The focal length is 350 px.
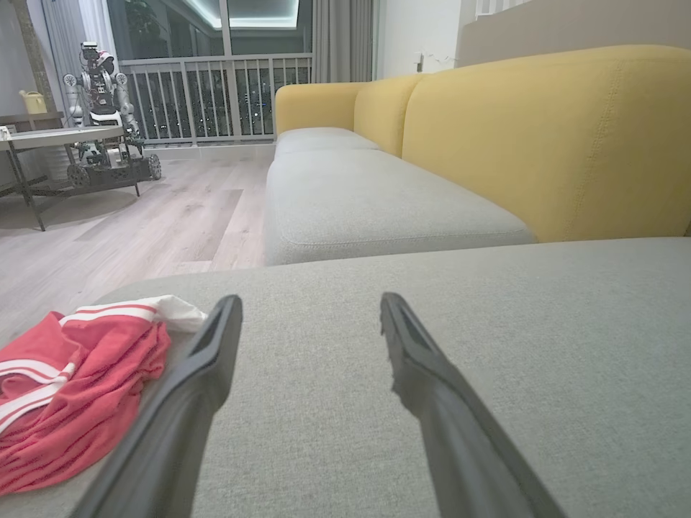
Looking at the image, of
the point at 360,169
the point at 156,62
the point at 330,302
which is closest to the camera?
the point at 330,302

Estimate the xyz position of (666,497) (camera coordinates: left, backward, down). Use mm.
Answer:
(-198, -217, 147)

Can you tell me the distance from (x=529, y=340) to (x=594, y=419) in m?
0.09

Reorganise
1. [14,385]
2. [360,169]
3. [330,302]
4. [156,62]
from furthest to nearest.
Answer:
[156,62] > [360,169] > [330,302] > [14,385]

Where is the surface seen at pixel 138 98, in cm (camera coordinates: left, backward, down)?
(220.0, -357.1, -172.5)

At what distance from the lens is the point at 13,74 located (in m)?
2.48

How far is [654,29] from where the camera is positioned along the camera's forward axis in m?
0.88

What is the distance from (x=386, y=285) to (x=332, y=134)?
6.937 ft

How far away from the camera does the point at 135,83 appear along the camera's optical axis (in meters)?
3.52

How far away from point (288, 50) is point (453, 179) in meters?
3.23

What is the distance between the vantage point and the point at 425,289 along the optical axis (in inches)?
16.53

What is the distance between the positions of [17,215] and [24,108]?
1.32 meters

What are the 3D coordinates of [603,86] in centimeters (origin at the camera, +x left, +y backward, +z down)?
(-47.4, -69.0, -31.7)

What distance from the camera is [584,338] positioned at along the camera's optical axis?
34.1 cm

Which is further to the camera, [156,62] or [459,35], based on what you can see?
[156,62]

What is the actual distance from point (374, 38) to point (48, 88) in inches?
113.77

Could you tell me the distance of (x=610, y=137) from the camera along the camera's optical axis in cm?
69.3

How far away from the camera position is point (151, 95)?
3.60m

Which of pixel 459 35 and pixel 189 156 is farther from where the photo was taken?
pixel 189 156

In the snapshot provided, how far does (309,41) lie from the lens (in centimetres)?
366.2

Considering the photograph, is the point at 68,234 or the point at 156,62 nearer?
the point at 68,234

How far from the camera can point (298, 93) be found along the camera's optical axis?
278.4 centimetres

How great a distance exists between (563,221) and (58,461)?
890 mm
